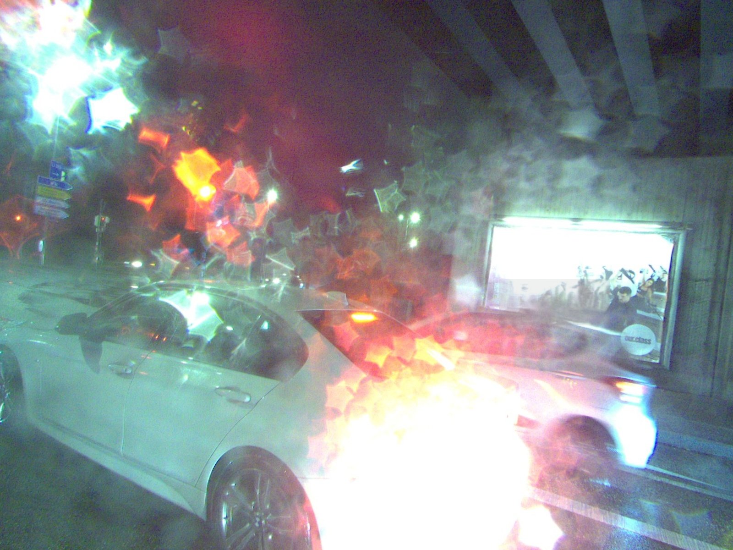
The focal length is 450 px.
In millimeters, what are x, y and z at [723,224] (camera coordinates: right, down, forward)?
(6929, -941, 9021)

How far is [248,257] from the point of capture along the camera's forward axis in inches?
2689

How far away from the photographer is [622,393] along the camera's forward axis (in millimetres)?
4245

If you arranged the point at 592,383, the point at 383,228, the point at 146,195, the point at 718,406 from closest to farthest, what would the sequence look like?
the point at 592,383
the point at 718,406
the point at 383,228
the point at 146,195

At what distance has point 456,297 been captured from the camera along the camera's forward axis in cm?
1135

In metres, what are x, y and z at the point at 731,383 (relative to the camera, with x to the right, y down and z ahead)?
(6.95, 1.99, 8.77)

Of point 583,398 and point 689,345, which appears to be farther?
point 689,345

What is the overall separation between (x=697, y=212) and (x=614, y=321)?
257 cm

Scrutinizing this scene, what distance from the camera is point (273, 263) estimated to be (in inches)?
2719

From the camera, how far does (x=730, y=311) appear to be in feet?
29.2

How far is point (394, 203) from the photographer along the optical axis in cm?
3701

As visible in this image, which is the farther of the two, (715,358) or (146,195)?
(146,195)

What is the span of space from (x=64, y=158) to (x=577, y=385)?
92.7 feet

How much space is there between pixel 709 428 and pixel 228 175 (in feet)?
206

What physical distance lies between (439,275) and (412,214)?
22.2m

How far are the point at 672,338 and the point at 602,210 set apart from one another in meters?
2.87

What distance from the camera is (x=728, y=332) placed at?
888cm

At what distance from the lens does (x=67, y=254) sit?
43652mm

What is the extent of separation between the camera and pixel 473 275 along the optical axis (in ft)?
36.7

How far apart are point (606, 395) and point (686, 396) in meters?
6.07

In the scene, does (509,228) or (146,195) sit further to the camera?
(146,195)

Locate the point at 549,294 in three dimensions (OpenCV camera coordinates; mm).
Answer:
(4100, 410, 10237)

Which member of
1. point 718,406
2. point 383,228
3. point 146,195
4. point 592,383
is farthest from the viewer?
point 146,195
